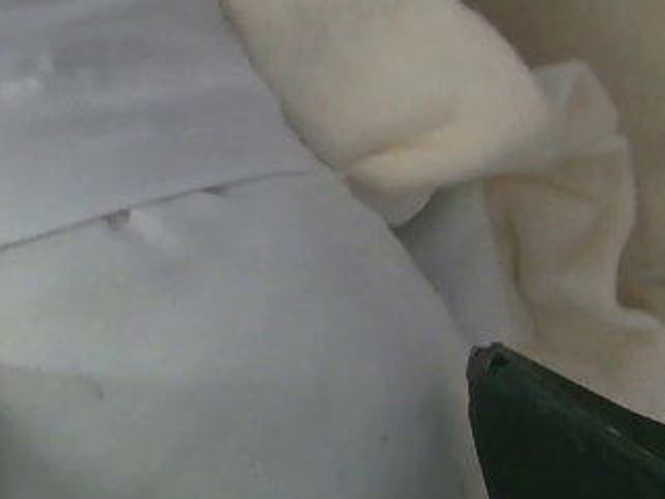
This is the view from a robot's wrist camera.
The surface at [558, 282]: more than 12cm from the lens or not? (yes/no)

yes

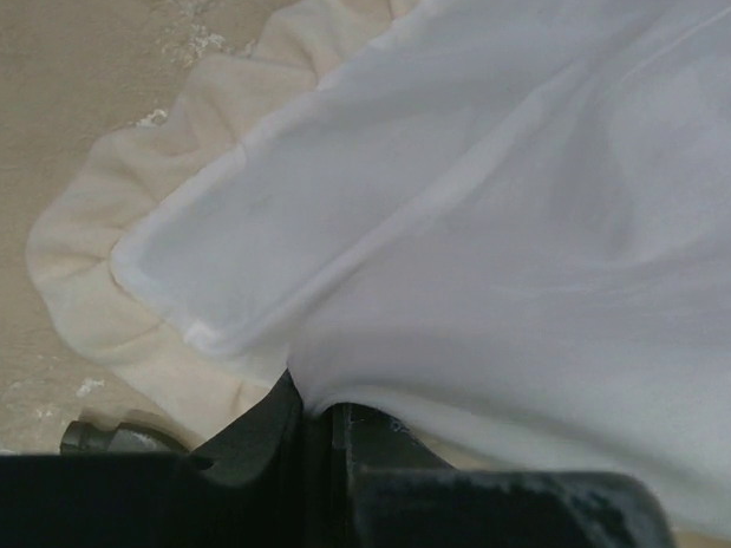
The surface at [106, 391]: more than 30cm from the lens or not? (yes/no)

no

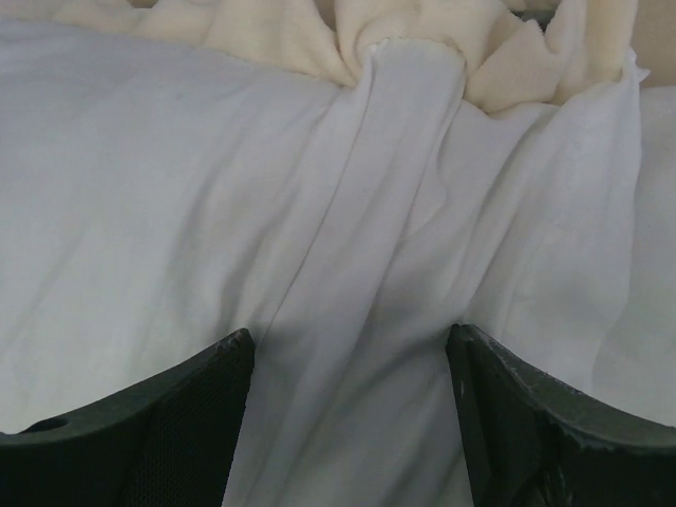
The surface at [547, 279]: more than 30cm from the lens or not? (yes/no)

no

